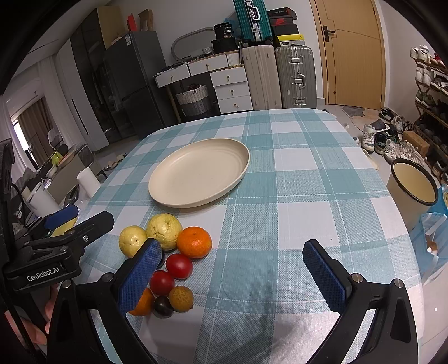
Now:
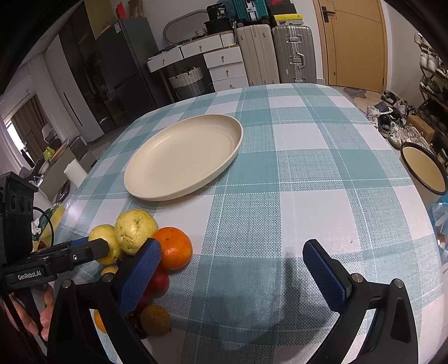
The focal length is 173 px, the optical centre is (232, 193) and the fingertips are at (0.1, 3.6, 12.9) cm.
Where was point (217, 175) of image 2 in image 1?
[229, 189]
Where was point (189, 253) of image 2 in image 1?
[210, 245]
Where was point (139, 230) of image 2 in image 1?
[169, 229]
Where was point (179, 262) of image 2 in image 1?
[201, 252]
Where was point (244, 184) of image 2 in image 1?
[250, 197]
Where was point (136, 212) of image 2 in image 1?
[165, 215]
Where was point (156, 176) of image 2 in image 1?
[176, 188]
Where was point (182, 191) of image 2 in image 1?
[201, 201]
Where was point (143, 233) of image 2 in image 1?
[172, 231]
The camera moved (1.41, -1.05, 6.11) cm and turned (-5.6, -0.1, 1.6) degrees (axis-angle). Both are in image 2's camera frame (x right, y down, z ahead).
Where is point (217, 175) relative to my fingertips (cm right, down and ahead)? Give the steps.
Same point in image 1: (229, 189)
Lens distortion: small
Corrected for the turn = (229, 189) rotated by (5.6, 0.1, -1.6) degrees = (229, 172)
Parallax in x = 229 − 217 = 12 px
Pixels from centre = 229 − 232 = -3 px
Depth = (focal length × move right − pixels from centre × move ahead) ÷ parallax = (173 × 1.41 − (-3) × 6.11) ÷ 12 = (243.93 − (-18.33)) ÷ 12 = 262.26 ÷ 12 = 21.9 cm
Right of the camera = (x − centre x) × depth ÷ focal length = (217 − 232) × 21.9 ÷ 173 = -1.9 cm
Down from the camera = (y − centre y) × depth ÷ focal length = (175 − 193) × 21.9 ÷ 173 = -2.3 cm
From the fingertips = (right, down, depth) − fingertips = (-1.9, -2.3, 21.9) − (0.1, 3.6, 12.9) = (-2.0, -5.9, 9.0) cm
Between the fingers? no
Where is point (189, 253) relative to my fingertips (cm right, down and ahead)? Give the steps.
Same point in image 1: (210, 245)
Lens distortion: too large to triangulate
Depth ≈ 15.0 cm
Right of the camera ≈ -3.9 cm
Down from the camera ≈ 5.5 cm
From the fingertips = (right, down, depth) − fingertips = (-3.9, 5.5, 15.0) − (0.1, 3.6, 12.9) = (-4.0, 1.9, 2.1) cm
Between the fingers? no
